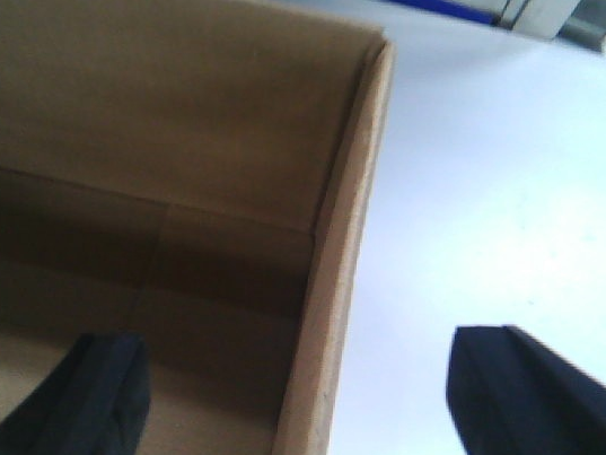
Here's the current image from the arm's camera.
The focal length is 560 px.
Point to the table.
(493,189)

